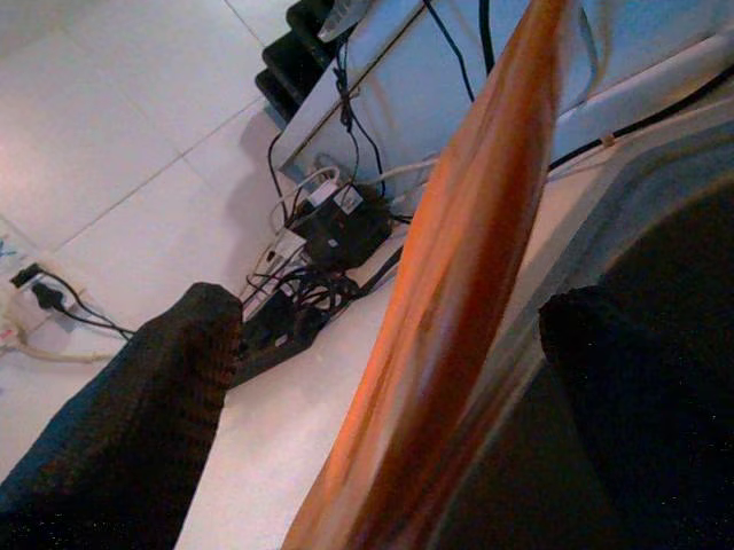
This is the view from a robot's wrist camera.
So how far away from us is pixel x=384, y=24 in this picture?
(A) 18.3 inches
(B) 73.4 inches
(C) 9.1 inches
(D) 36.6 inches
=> (A) 18.3 inches
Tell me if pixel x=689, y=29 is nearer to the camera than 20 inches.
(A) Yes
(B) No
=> (A) Yes
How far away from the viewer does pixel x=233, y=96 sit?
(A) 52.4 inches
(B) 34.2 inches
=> (B) 34.2 inches
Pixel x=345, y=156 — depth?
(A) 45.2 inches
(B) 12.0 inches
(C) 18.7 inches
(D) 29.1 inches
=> (D) 29.1 inches
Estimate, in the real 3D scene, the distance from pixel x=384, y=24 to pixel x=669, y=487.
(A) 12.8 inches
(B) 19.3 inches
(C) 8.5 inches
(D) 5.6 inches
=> (B) 19.3 inches
